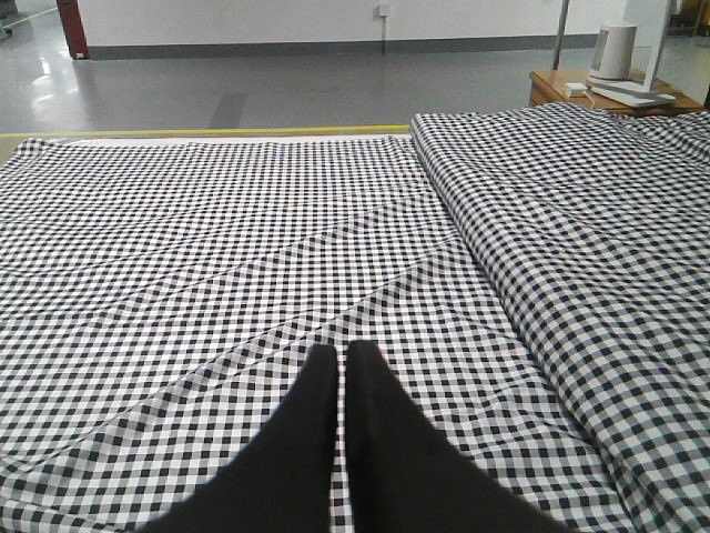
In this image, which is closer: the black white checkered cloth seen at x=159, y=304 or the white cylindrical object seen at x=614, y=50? black white checkered cloth
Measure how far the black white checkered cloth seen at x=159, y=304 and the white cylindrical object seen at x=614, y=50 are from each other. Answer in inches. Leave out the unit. 65.9
